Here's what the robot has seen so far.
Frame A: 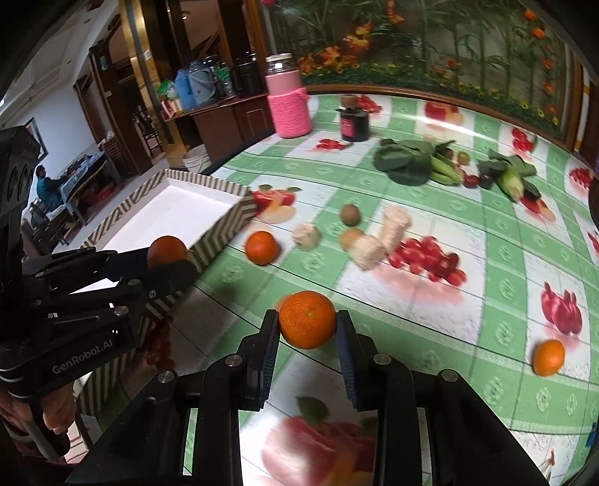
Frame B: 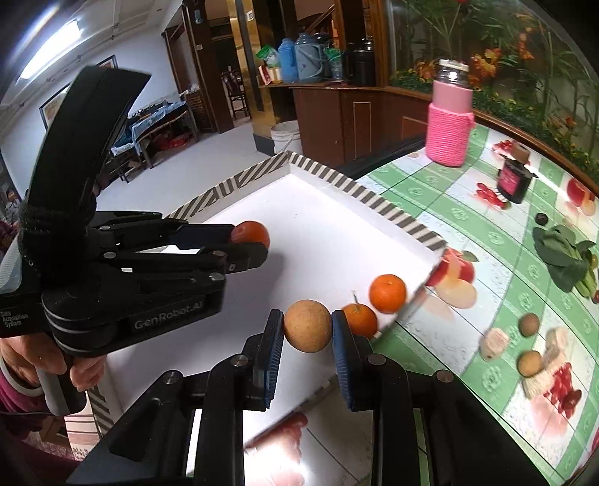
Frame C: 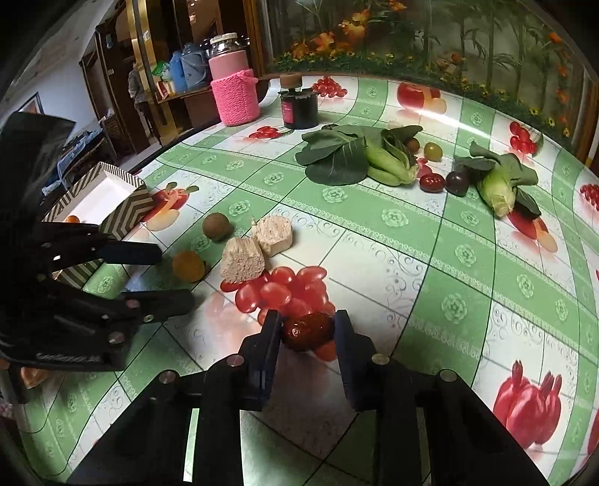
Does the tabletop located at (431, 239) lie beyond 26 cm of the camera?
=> No
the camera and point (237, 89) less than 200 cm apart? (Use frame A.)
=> Yes
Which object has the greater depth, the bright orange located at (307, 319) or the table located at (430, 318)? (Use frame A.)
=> The table
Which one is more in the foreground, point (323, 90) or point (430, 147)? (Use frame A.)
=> Point (430, 147)
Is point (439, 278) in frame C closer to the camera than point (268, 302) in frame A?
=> Yes
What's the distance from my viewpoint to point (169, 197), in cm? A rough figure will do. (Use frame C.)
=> 23 cm
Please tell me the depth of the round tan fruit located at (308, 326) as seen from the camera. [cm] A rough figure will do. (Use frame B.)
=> 11 cm
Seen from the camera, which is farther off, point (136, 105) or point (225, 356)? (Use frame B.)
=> Point (136, 105)
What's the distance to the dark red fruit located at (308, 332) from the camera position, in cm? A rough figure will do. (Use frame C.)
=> 11 cm
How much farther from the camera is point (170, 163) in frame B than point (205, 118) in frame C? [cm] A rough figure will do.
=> 131 cm
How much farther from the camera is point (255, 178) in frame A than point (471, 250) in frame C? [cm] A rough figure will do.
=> 19 cm
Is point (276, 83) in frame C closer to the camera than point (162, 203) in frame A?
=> No
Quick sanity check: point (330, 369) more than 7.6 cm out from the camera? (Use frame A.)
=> Yes
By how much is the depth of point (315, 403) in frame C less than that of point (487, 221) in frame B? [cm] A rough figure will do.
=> 12 cm
